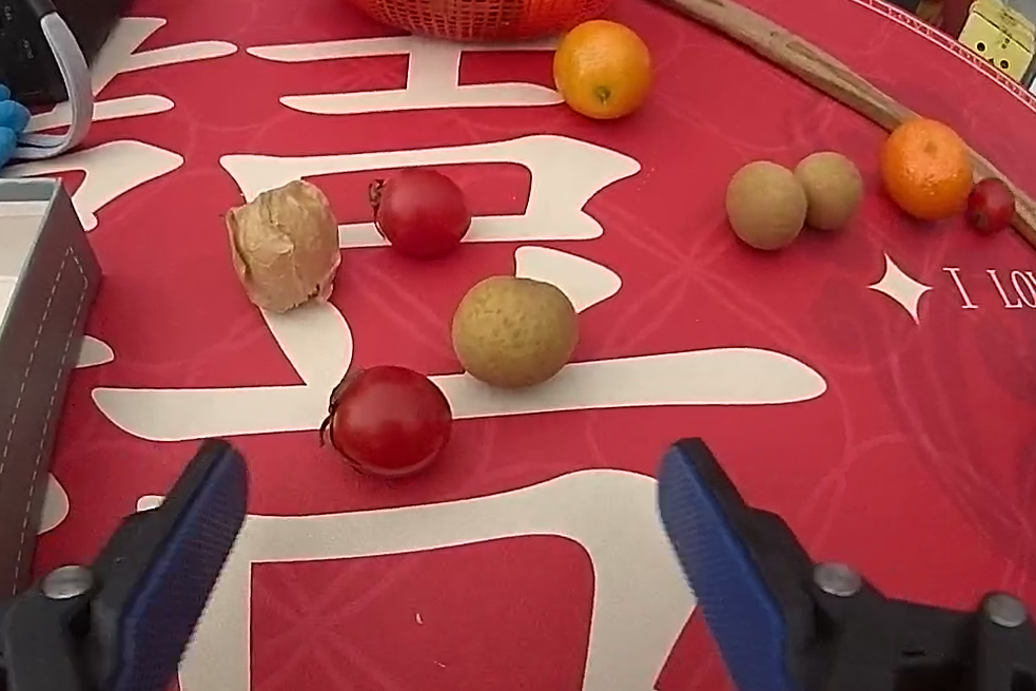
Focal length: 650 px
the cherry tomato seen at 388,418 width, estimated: 2.4 cm.
